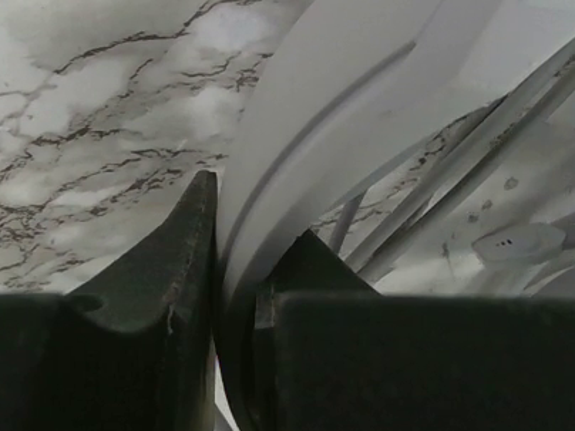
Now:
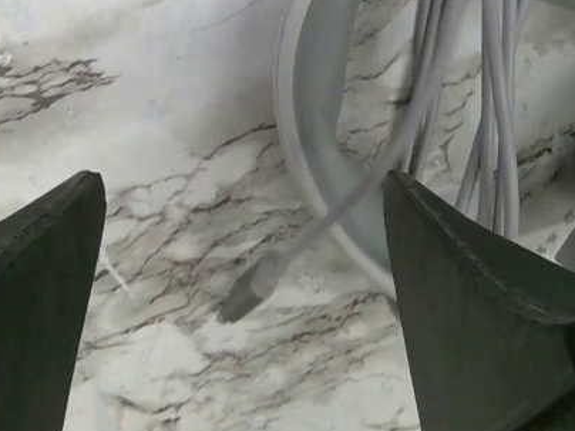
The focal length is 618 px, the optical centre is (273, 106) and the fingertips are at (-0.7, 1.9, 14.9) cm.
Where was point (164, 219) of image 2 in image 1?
out of view
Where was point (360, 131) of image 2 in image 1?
[273, 55]
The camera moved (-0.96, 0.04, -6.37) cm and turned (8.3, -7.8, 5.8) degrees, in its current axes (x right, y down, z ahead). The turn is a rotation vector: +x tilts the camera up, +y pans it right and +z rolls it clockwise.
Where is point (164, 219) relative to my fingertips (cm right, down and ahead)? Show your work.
In image 1: out of view, so can't triangulate
Depth: about 24.1 cm
Right of the camera = (x - centre x) * depth / focal length = (164 - 273) * 24.1 / 618 = -4.3 cm
Down from the camera = (y - centre y) * depth / focal length = (219 - 106) * 24.1 / 618 = 4.4 cm
Offset = (right, down, depth) - fingertips = (-4.3, 4.4, 24.1) - (-0.7, 1.9, 14.9) = (-3.6, 2.5, 9.2) cm
Is that point where the fingertips would close? no
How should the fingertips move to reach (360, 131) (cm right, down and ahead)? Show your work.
In image 1: (273, 55)
Lens distortion: small
Without the rotation = (273, 55) rotated by (-8.3, 7.8, -5.8) degrees = (357, 141)
Disparity in y = 141 - 131 = 10 px
Pixels from centre = 141 - 106 = 35 px
Depth = (focal length * move down - pixels from centre * move ahead) / disparity = (618 * 0.04 - 35 * (-6.37)) / 10 = (24.72 - (-222.95)) / 10 = 247.67 / 10 = 24.8 cm
Right of the camera = (x - centre x) * depth / focal length = (360 - 273) * 24.8 / 618 = 3.5 cm
Down from the camera = (y - centre y) * depth / focal length = (131 - 106) * 24.8 / 618 = 1.0 cm
Offset = (right, down, depth) - fingertips = (3.5, 1.0, 24.8) - (-0.7, 1.9, 14.9) = (4.2, -0.9, 9.9) cm
Is that point where the fingertips would close? no
